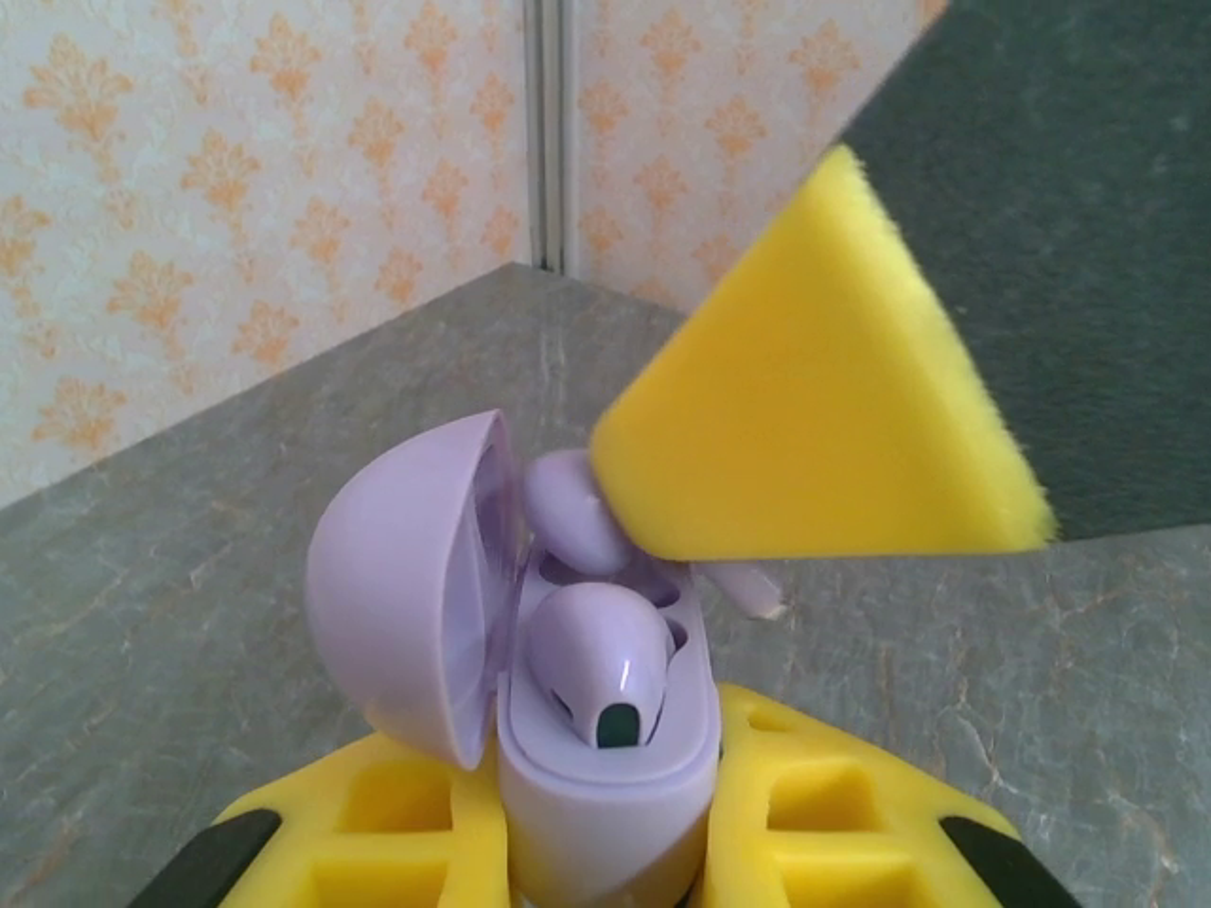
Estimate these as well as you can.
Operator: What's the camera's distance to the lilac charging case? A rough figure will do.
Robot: Approximately 6 centimetres
